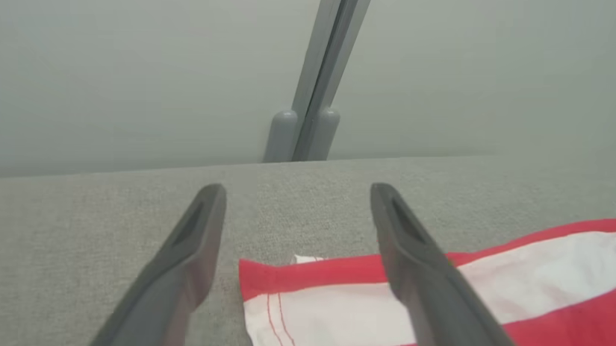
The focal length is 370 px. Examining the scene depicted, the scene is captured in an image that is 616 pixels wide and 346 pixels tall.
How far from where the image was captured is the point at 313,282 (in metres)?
0.194

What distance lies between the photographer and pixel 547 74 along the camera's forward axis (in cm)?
65.3

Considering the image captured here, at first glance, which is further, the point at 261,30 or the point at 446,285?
the point at 261,30

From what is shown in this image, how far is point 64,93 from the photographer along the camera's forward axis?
15.34 inches

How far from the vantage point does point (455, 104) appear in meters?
0.637

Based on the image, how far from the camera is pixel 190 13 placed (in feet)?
1.214

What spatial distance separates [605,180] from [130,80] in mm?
524

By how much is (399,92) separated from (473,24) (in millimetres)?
141

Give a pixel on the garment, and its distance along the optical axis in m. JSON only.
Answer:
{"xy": [574, 324], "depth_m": 0.203}

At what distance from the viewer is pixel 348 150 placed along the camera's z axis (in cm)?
64.3

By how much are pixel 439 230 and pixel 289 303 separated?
0.403 feet

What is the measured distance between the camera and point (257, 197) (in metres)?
0.244

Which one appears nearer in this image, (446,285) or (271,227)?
(446,285)

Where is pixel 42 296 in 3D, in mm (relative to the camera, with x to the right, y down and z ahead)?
(-119, 55, 165)

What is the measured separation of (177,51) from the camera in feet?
1.300

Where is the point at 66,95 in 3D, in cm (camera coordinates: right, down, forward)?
(-26.5, -8.5, 39.2)

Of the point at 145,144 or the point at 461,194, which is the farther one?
the point at 145,144

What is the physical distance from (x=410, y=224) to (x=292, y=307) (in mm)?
113
